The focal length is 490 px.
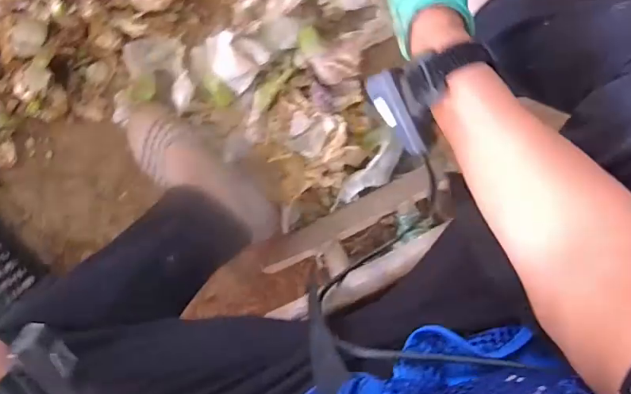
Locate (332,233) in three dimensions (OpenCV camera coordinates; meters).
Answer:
(0.020, 0.045, 0.602)

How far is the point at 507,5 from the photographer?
42.5cm

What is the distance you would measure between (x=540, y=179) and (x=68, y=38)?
0.537 meters

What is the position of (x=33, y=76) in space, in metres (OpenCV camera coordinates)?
(-0.339, -0.127, 0.497)

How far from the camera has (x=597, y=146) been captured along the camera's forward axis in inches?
10.79

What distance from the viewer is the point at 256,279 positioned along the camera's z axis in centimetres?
63.9

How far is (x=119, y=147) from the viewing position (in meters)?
0.609

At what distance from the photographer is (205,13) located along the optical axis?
54.9 centimetres

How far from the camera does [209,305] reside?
2.190 feet

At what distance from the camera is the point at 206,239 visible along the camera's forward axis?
1.657 feet

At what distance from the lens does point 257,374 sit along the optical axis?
37.3 cm

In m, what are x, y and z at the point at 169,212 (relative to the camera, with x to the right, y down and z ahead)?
(-0.165, 0.021, 0.536)

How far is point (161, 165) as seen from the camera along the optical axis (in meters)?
0.574
